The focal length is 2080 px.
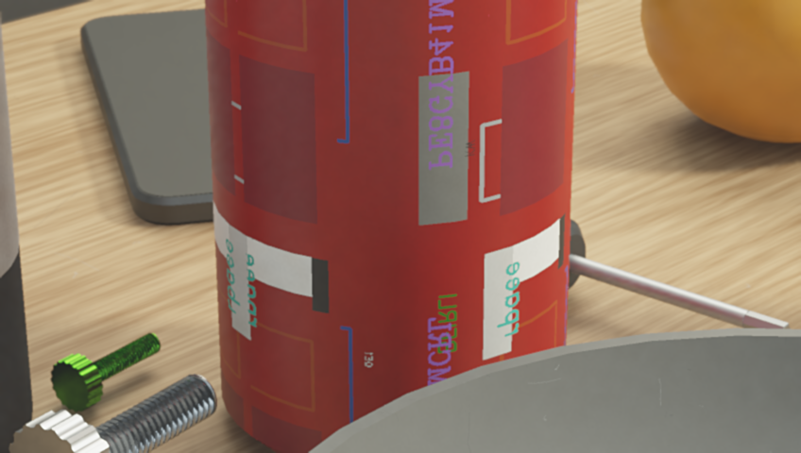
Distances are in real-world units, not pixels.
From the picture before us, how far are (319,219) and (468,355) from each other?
4.1cm

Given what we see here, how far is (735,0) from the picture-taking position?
55.2 centimetres

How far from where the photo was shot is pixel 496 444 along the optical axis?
369 millimetres

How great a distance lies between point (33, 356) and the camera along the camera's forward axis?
18.70 inches

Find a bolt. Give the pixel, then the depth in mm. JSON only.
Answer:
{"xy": [89, 377], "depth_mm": 446}

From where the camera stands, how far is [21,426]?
43.8 centimetres

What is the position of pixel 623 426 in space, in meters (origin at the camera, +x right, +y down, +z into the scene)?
(0.041, 0.036, 0.379)

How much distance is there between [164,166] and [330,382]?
0.529 ft

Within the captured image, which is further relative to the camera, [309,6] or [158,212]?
[158,212]

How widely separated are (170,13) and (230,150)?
0.909 ft

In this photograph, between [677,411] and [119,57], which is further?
[119,57]

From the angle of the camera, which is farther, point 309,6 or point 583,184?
point 583,184

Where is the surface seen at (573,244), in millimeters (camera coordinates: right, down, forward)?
(41, 4, 494)

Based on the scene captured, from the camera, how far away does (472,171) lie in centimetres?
39.4

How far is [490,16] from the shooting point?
0.38 metres

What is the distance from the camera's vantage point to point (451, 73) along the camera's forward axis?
0.38 meters

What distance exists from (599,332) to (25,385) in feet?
0.44

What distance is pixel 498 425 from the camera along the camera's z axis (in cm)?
37.0
